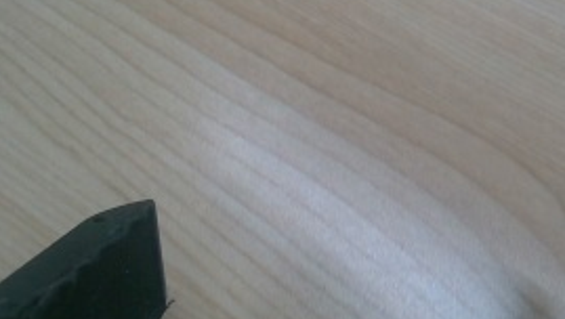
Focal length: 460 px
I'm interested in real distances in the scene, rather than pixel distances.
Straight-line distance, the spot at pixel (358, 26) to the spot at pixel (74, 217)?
111mm
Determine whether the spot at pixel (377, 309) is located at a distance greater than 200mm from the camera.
nope
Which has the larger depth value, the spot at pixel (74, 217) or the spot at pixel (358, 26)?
the spot at pixel (358, 26)
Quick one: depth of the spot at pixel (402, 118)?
141mm
